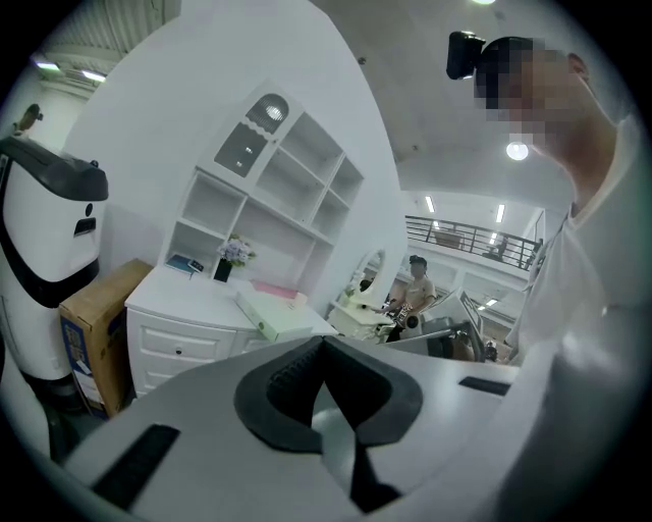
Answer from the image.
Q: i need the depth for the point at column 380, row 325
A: 1.70 m
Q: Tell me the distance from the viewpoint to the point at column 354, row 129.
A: 1.21 m
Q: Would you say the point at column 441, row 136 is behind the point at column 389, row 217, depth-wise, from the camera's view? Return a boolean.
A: true
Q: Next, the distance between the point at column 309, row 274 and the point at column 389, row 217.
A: 1.37 m
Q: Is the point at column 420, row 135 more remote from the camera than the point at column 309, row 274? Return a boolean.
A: true
